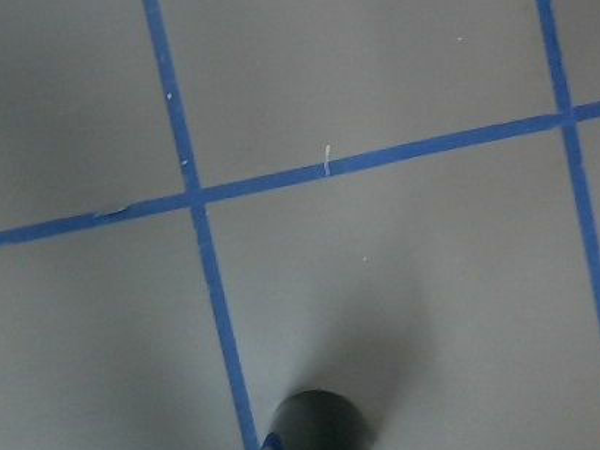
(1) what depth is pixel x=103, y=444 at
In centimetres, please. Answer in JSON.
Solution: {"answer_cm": 45.2}
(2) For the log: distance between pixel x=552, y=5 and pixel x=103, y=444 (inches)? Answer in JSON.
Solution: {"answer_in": 15.9}
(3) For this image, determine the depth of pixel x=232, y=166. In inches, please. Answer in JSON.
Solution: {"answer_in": 17.1}
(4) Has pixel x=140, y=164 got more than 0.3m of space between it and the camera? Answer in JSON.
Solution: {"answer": true}
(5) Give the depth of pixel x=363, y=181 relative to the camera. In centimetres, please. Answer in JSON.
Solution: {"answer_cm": 43.1}
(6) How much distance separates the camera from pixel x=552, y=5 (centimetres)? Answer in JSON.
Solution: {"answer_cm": 41.7}
